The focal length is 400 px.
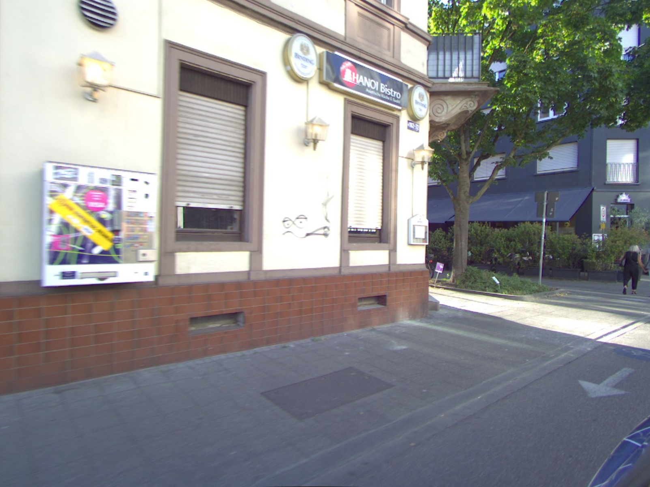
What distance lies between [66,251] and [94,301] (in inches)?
25.6

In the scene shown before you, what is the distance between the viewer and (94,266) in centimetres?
358

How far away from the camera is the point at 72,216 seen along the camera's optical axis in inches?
136

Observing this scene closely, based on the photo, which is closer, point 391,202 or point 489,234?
point 391,202

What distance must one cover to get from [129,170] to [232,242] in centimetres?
141

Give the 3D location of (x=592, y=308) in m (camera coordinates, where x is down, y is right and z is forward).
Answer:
(1.40, 5.97, 9.21)

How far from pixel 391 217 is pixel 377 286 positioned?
47.7 inches

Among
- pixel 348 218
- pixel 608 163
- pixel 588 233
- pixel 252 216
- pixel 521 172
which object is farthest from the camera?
pixel 521 172

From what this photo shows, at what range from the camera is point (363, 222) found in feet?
22.0

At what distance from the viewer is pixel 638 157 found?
2006cm

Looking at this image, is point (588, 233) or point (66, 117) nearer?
point (66, 117)

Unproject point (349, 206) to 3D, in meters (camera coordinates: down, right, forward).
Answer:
(-0.55, 0.37, 6.28)

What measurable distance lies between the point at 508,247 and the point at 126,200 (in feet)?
60.2

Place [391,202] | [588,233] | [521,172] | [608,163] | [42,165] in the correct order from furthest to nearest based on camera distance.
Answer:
[521,172] > [608,163] > [588,233] > [391,202] > [42,165]

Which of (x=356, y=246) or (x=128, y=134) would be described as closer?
(x=128, y=134)

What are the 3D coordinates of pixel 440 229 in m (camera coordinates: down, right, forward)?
(-0.76, 6.22, 21.94)

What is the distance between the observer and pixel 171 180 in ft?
14.4

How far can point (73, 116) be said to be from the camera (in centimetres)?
379

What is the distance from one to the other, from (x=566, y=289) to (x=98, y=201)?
12.8 m

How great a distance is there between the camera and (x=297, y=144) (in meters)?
5.62

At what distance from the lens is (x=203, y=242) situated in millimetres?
4697

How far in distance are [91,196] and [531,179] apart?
23190 mm

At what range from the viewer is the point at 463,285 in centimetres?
1196
